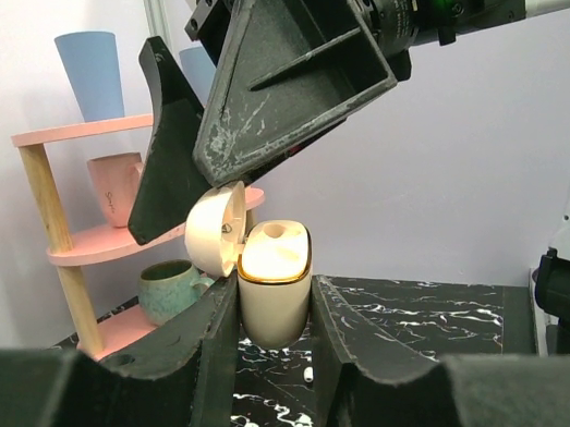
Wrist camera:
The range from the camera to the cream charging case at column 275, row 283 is 121 mm.
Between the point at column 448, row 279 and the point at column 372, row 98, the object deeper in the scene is the point at column 448, row 279.
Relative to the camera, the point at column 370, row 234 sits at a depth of 870 mm.
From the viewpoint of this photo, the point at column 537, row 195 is 728 mm away.
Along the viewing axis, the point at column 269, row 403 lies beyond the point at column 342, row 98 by 348 mm.
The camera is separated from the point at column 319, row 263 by 937 mm.
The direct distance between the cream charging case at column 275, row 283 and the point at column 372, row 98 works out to 79 mm.
